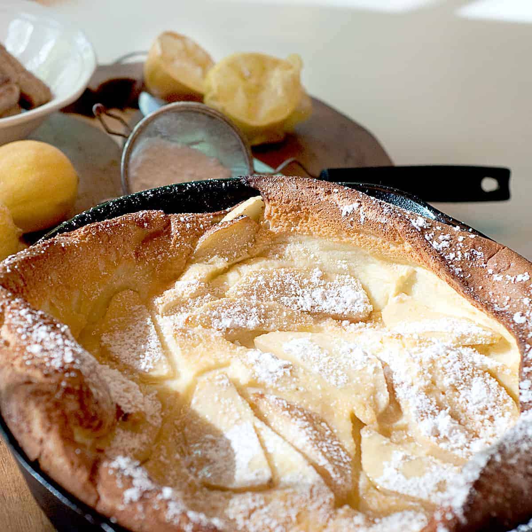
Q1. The apple slice seen at (307, 292) is how far from the camera? Use mm. Answer in a sentence.
A1. The distance from the camera to the apple slice seen at (307, 292) is 411 mm.

Q2. As seen in the photo, which lies farther from the camera: the point at (435, 399) or the fine mesh sieve seen at (181, 143)? Answer in a sentence.
A2. Of the point at (435, 399) and the fine mesh sieve seen at (181, 143), the one farther from the camera is the fine mesh sieve seen at (181, 143).

Q3. Find the distance between the apple slice seen at (307, 292) and the round wooden board seen at (325, 144). Use mm. Answer in a sentence.
A3. A straight line from the apple slice seen at (307, 292) to the round wooden board seen at (325, 144) would be 216 mm long.

Q4. Would the round wooden board seen at (325, 144) be more than 1500 mm from the camera in this shot? Reply YES or NO.
A4. NO

Q5. Between the fine mesh sieve seen at (181, 143) and the pale yellow lemon seen at (259, 95), what's the distance? Use mm. Answer in a sentence.
A5. As the crow flies, the fine mesh sieve seen at (181, 143) to the pale yellow lemon seen at (259, 95) is 68 mm.

Q6. Camera-to-pale yellow lemon seen at (259, 95) range? Use mm. Answer in a sentence.
A6. The photo places the pale yellow lemon seen at (259, 95) at a depth of 603 mm.

